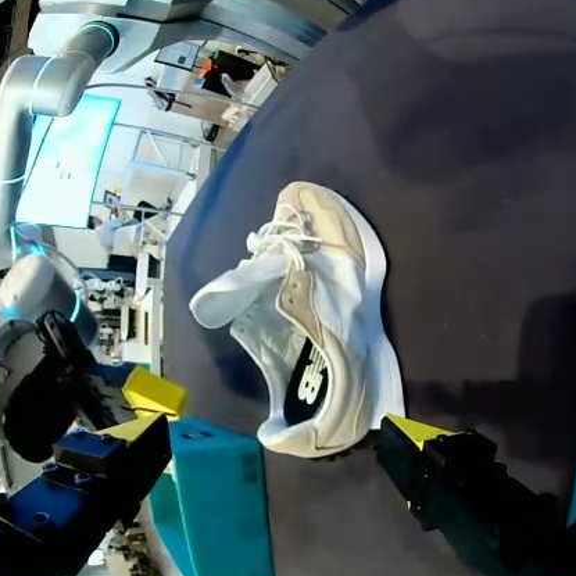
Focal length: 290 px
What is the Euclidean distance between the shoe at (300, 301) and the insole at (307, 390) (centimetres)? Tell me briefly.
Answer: The insole at (307, 390) lies at a distance from the shoe at (300, 301) of about 7.6 centimetres.
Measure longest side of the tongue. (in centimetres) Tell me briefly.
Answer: The physical length of the tongue comes to roughly 8.7 centimetres.
